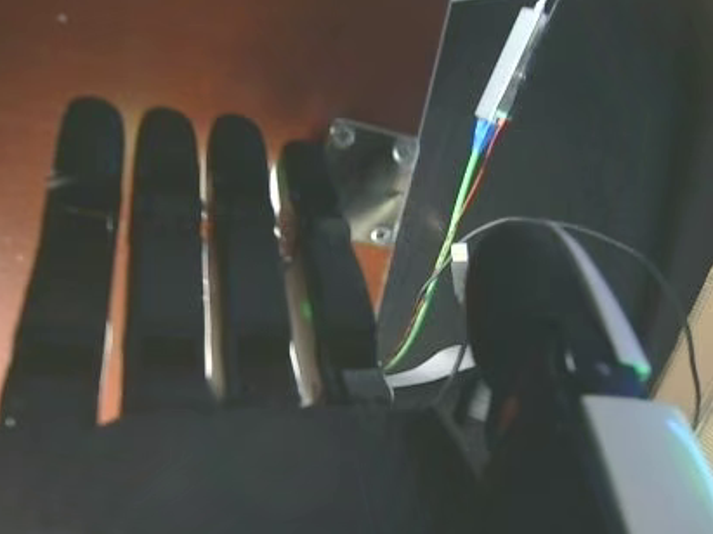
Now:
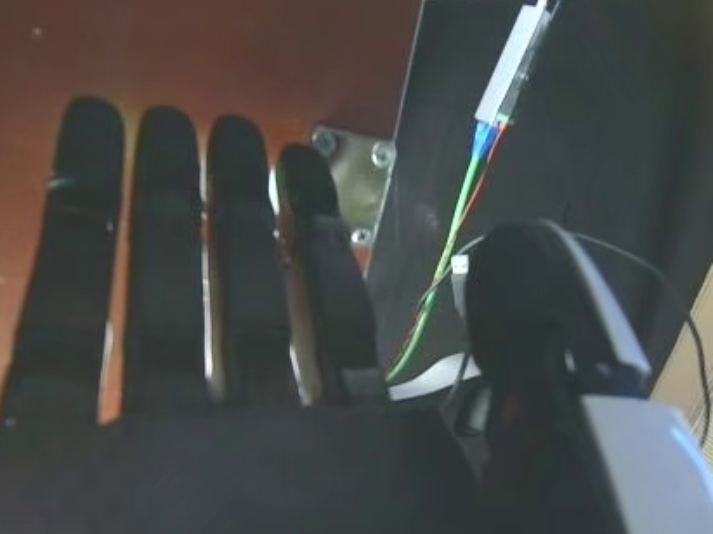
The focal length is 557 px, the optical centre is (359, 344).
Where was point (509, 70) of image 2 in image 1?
[508, 69]
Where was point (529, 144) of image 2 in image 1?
[530, 142]
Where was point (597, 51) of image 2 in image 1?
[599, 54]
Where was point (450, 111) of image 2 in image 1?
[451, 110]
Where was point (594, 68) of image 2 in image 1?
[595, 71]
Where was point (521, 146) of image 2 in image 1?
[521, 144]
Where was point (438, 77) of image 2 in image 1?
[442, 78]
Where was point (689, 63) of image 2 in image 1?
[690, 67]
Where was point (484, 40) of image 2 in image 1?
[488, 43]
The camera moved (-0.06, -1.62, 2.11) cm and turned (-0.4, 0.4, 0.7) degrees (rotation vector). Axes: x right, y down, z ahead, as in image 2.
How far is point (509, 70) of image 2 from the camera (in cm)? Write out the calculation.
Match in image 1: (508, 69)
Lens distortion: small
Corrected for the turn = (508, 69) rotated by (0.4, -0.4, -0.7) degrees = (501, 63)
Disparity in x = 501 - 509 = -8 px, too small to triangulate
Estimated depth ~ 43.0 cm
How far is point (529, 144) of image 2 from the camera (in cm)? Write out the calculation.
Match in image 1: (530, 142)
Lens distortion: small
Corrected for the turn = (530, 142) rotated by (0.4, -0.4, -0.7) degrees = (524, 136)
Disparity in y = 136 - 144 = -8 px, too small to triangulate
Estimated depth ~ 88.1 cm
